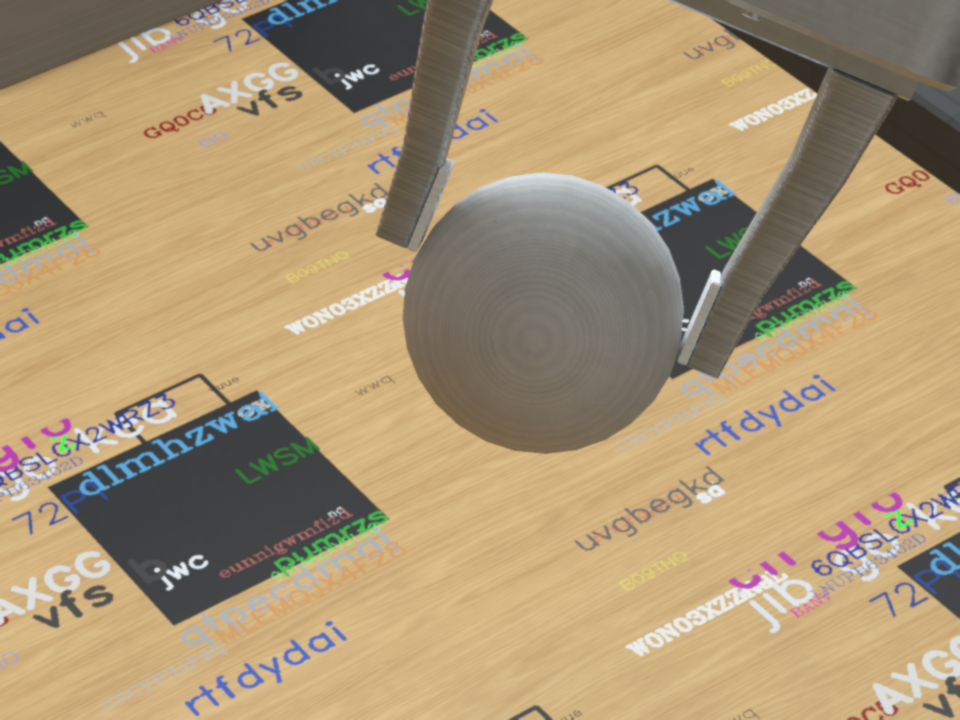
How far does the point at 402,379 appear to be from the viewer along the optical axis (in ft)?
7.14

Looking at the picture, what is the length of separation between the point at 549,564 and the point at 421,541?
85 mm

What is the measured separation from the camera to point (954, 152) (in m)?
1.13

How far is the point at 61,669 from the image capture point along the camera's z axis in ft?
6.48

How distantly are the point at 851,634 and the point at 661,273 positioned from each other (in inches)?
49.57

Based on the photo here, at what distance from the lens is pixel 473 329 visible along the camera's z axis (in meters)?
0.73

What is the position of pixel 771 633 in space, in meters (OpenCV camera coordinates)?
(0.180, 0.169, 1.977)

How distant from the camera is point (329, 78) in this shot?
245.7 centimetres

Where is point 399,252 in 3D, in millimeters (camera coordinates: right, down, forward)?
(-58, -77, 2286)

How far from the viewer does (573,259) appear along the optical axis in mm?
730

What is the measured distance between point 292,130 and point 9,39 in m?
0.23

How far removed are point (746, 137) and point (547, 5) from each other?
235 mm

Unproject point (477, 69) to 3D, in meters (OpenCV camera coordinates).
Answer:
(-0.002, -0.224, 2.459)

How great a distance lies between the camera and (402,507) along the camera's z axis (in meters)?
2.08

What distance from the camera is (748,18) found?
0.74 m

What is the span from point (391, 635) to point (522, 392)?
1.27 metres

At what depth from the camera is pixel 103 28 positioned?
248.4 centimetres
